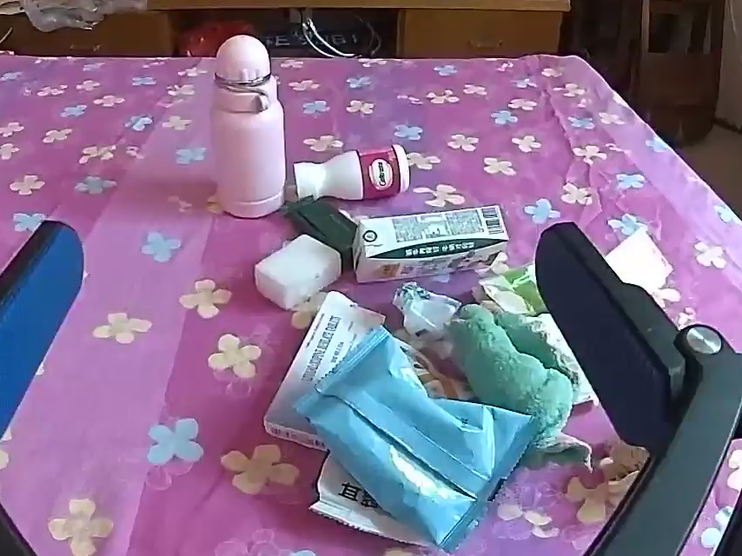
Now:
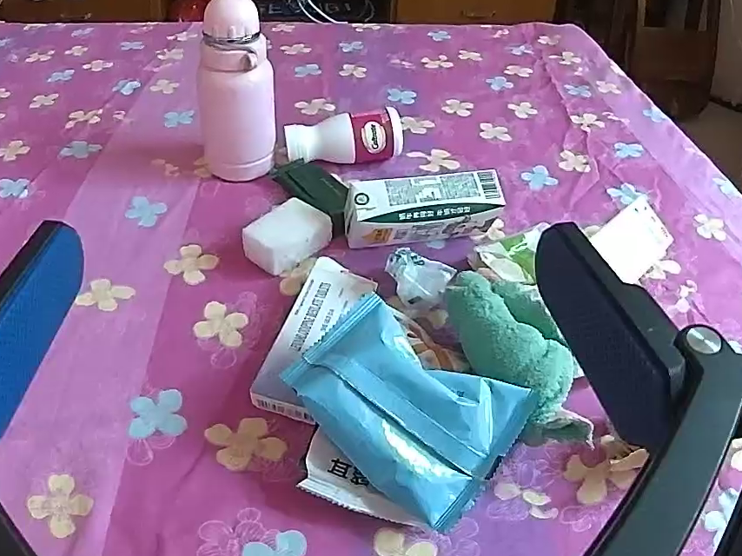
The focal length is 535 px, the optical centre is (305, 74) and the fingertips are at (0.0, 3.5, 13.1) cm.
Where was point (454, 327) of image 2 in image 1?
[459, 358]
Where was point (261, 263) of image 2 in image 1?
[273, 298]
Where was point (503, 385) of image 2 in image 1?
[505, 412]
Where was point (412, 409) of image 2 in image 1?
[419, 436]
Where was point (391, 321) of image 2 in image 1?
[398, 353]
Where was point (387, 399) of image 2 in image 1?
[395, 426]
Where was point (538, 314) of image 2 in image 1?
[539, 345]
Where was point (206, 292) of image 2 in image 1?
[220, 325]
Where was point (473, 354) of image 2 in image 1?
[477, 383]
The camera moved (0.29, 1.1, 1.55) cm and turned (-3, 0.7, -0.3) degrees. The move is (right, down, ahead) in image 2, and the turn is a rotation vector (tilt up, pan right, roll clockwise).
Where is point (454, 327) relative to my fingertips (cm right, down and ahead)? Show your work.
Match in image 1: (459, 358)
Lens distortion: too large to triangulate
Estimated depth ≈ 28.9 cm
Right of the camera ≈ 9.0 cm
Down from the camera ≈ 15.3 cm
From the fingertips = (right, down, depth) − fingertips = (9.0, 15.3, 28.9) − (0.0, 3.5, 13.1) = (9.0, 11.8, 15.8) cm
Would the fingertips close on that exact spot? no
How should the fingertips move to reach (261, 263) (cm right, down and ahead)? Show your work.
Match in image 1: (273, 298)
Lens distortion: small
Corrected for the turn = (273, 298) rotated by (3, -0.7, 0.3) degrees = (266, 266)
Disparity in x = 266 − 261 = 5 px, too small to triangulate
Estimated depth ≈ 37.4 cm
Right of the camera ≈ -3.2 cm
Down from the camera ≈ 13.9 cm
From the fingertips = (right, down, depth) − fingertips = (-3.2, 13.9, 37.4) − (0.0, 3.5, 13.1) = (-3.2, 10.4, 24.3) cm
Would the fingertips close on that exact spot? no
